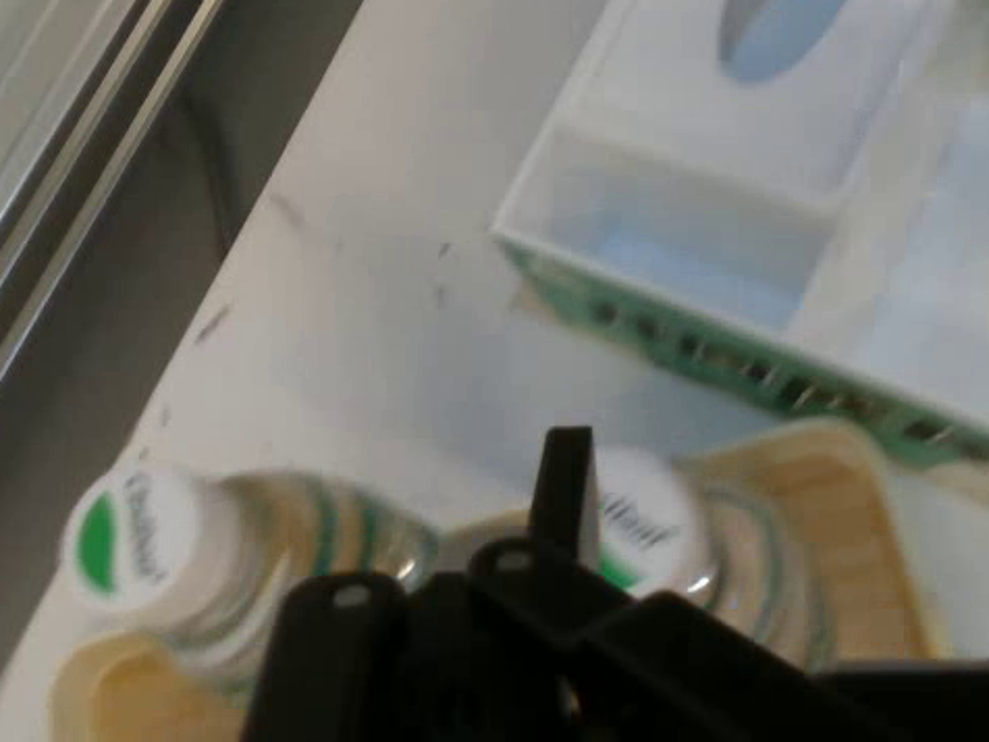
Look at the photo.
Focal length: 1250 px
Quick check: is the cap near x=154, y=533 less than 3 inches wide?
=> yes
answer left or right: which way must the cap near x=154, y=533 move to be horizontally centred in the image?
=> right
